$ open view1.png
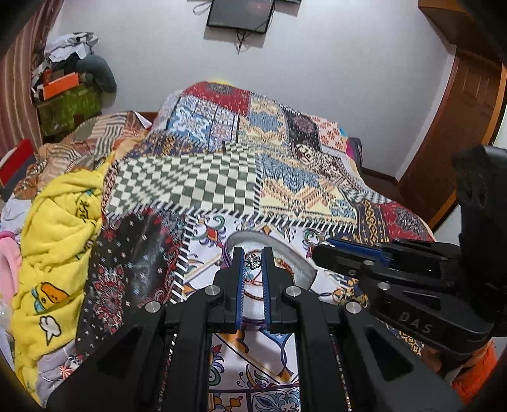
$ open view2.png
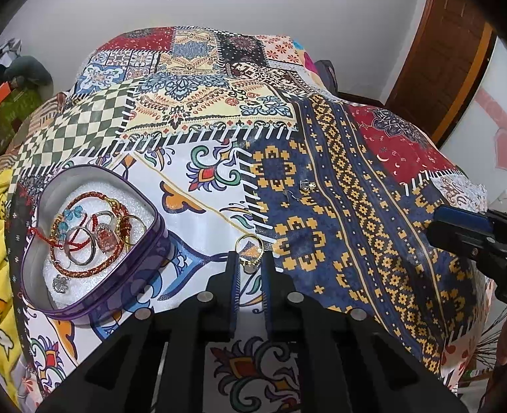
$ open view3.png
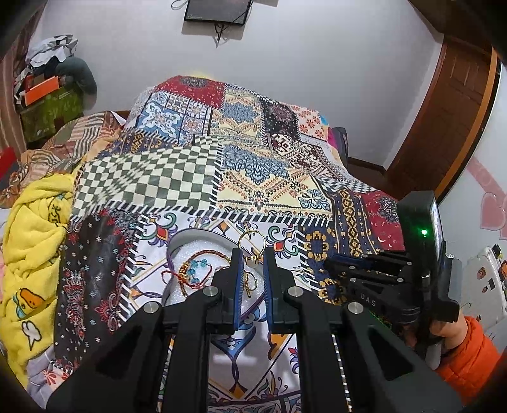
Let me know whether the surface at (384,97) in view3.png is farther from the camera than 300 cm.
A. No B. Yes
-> A. No
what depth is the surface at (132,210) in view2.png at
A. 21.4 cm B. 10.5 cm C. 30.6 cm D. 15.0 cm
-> B. 10.5 cm
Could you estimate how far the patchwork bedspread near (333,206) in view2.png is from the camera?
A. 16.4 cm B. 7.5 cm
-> A. 16.4 cm
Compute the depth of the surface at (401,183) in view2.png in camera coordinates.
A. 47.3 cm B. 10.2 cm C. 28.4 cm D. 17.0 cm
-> D. 17.0 cm
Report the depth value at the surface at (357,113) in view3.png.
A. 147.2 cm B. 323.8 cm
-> A. 147.2 cm
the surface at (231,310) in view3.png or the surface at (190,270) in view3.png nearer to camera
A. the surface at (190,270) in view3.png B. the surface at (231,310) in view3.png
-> B. the surface at (231,310) in view3.png
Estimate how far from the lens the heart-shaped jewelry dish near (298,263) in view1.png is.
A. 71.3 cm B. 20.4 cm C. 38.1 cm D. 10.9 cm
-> B. 20.4 cm
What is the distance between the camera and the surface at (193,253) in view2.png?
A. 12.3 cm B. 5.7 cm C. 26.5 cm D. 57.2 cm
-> A. 12.3 cm
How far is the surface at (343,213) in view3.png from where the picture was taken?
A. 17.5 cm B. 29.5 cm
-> B. 29.5 cm
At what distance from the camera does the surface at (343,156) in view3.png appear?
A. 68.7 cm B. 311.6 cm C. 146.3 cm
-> C. 146.3 cm
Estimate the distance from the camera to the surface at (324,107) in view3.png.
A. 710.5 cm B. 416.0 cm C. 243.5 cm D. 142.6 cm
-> D. 142.6 cm
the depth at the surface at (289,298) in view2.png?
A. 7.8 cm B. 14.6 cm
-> A. 7.8 cm
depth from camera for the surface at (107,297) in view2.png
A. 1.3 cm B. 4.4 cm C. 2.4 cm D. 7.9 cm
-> D. 7.9 cm
